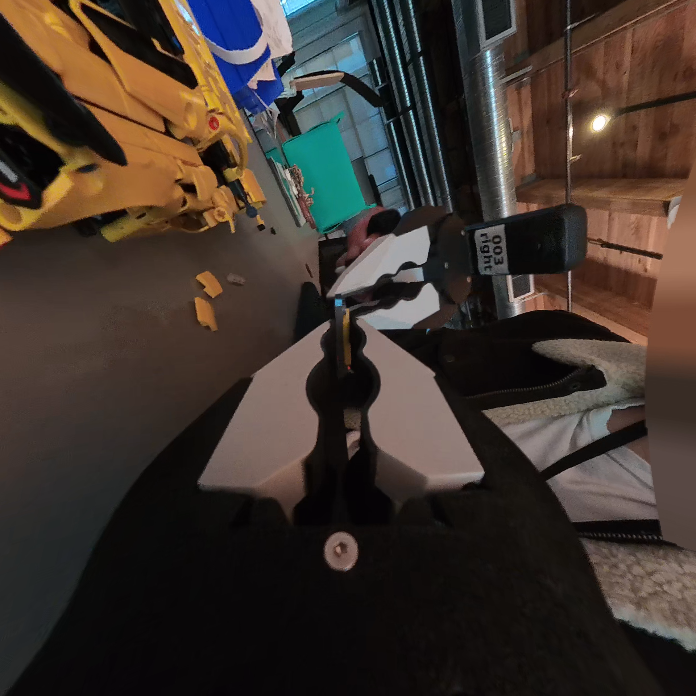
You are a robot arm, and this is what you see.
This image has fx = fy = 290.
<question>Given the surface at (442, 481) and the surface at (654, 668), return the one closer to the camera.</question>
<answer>The surface at (442, 481).</answer>
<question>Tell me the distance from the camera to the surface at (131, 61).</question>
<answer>9.0 cm.</answer>
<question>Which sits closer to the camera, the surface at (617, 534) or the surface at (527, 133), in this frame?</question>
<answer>The surface at (617, 534).</answer>
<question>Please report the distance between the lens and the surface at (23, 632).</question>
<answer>6.4 cm.</answer>
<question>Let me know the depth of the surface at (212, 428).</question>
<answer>7.7 cm.</answer>
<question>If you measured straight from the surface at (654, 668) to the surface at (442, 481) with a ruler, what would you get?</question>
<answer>25.9 cm.</answer>
